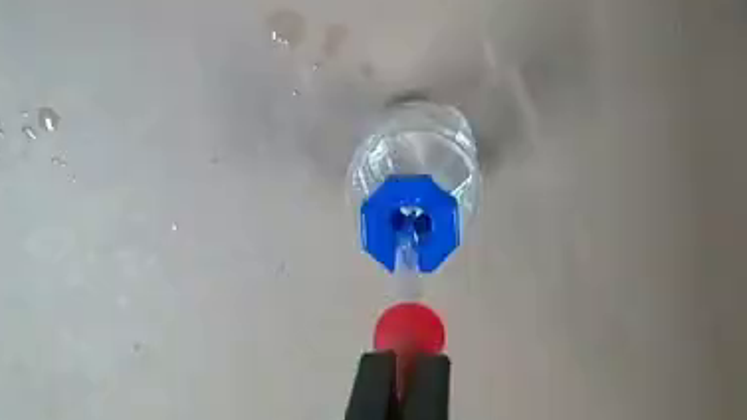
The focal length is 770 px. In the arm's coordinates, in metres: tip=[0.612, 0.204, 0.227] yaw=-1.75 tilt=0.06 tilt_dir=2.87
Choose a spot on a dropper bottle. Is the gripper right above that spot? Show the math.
Dropper bottle: at (407, 191)
Spot straight below the gripper: (428, 219)
Offset right in the image: about -0.008 m
Offset up in the image: about 0.010 m
Image right, in the arm's axes = (cos(yaw), sin(yaw)) = (cos(-1.75), sin(-1.75)) = (-0.178, -0.984)
Image up, in the arm's axes = (-sin(yaw), cos(yaw)) = (0.984, -0.178)
Move = offset right * image right + offset up * image up = -0.008 * (-0.178, -0.984) + 0.010 * (0.984, -0.178) = (0.011, 0.006) m
Target = tip + move = (0.612, 0.204) + (0.011, 0.006) = (0.623, 0.210) m
Distance to move = sqrt(0.011^2 + 0.006^2) = 0.013 m
Lined up (within 0.02 m)? 0.013 < 0.02, so yes
